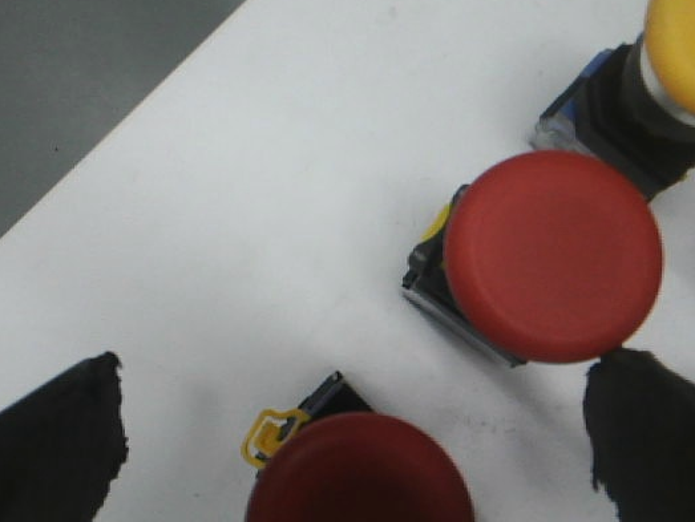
- camera distance difference the surface at (666,181) vs the surface at (645,381) (mm): 70
- viewer distance to the surface at (594,490) (mm): 179
- farther object (the surface at (545,100) | the surface at (106,460)): surface at (545,100)
- the surface at (28,102) depth value (mm): 984
- measured distance the surface at (645,381) to the surface at (28,102) (mm): 1064
- the surface at (106,460) to the surface at (545,100) straight line (mm): 157
- distance from camera to the surface at (306,500) (mm): 108
- real distance the surface at (306,500) to the surface at (594,490) (mm): 104
